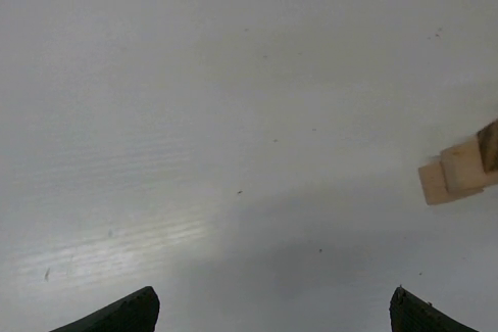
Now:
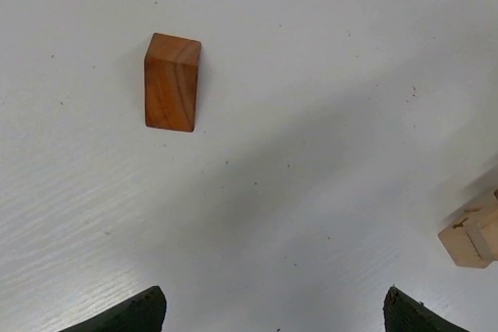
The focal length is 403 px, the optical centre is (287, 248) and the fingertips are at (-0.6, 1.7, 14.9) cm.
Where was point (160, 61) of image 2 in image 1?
out of view
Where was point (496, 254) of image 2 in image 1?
[461, 185]
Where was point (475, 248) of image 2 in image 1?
[444, 178]
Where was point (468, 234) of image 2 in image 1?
[442, 163]
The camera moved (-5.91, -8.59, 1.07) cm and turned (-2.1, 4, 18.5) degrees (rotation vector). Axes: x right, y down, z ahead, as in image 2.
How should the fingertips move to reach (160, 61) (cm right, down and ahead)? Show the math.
Same point in image 1: out of view, so can't triangulate
Estimated depth ≈ 22.3 cm
Right of the camera ≈ -7.1 cm
Down from the camera ≈ -10.5 cm
Offset = (right, down, depth) − fingertips = (-7.1, -10.5, 22.3) − (-0.6, 1.7, 14.9) = (-6.5, -12.2, 7.4) cm
Between the fingers? no
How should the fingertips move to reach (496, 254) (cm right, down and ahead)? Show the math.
Same point in image 1: (461, 185)
Lens distortion: small
With the camera's turn undone = (461, 185) rotated by (2.1, -4, -18.5) degrees = (400, 125)
Shift in y = 125 − 254 = -129 px
Pixels from centre = 125 − 248 = -123 px
Depth = (focal length × move down − pixels from centre × move ahead) / shift = (403 × (-8.59) − (-123) × 1.07) / (-129) = (-3461.77 − (-131.61)) / (-129) = -3330.16 / (-129) = 25.8 cm
Right of the camera = (x − centre x) × depth / focal length = (496 − 287) × 25.8 / 403 = 13.4 cm
Down from the camera = (y − centre y) × depth / focal length = (254 − 248) × 25.8 / 403 = 0.4 cm
Offset = (right, down, depth) − fingertips = (13.4, 0.4, 25.8) − (-0.6, 1.7, 14.9) = (14.0, -1.3, 10.9) cm
Between the fingers? no
